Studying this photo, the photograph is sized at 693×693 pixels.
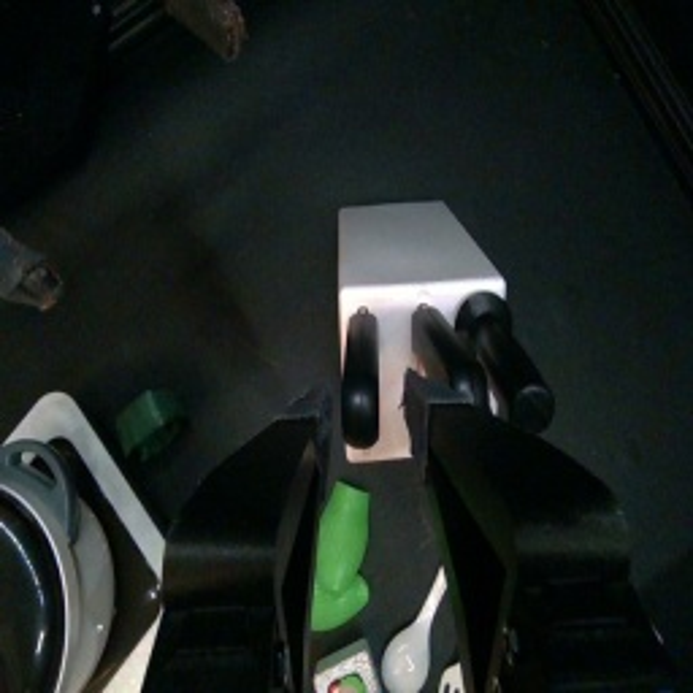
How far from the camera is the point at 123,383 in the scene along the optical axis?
1.031 ft

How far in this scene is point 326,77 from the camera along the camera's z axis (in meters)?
0.348

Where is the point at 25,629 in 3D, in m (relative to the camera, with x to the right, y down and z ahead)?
(-0.157, 0.103, 0.204)

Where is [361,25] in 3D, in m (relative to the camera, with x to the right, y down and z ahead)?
(0.011, -0.200, 0.354)

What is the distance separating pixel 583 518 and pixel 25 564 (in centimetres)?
24.9

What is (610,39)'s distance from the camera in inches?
13.42

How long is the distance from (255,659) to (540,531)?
1.92 inches

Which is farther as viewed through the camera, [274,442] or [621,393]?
[621,393]

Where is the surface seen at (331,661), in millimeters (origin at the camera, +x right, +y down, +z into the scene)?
(-11, 152, 270)

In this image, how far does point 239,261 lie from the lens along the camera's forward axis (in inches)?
12.83

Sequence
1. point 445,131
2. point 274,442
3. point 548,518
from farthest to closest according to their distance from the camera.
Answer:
1. point 445,131
2. point 274,442
3. point 548,518

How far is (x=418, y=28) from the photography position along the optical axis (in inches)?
13.86

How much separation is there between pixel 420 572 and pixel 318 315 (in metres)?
0.154

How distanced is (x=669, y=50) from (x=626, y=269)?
5.23 inches

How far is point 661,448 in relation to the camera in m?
0.295

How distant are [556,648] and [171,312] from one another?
0.310 meters

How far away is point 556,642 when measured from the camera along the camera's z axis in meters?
0.065

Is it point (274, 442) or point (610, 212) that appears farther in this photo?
point (610, 212)

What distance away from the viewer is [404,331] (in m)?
0.183

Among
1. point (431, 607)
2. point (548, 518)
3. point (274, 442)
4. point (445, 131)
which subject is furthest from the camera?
point (445, 131)

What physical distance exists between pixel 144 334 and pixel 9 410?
0.108m

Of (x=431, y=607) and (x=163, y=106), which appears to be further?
(x=163, y=106)

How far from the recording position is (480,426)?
102 millimetres
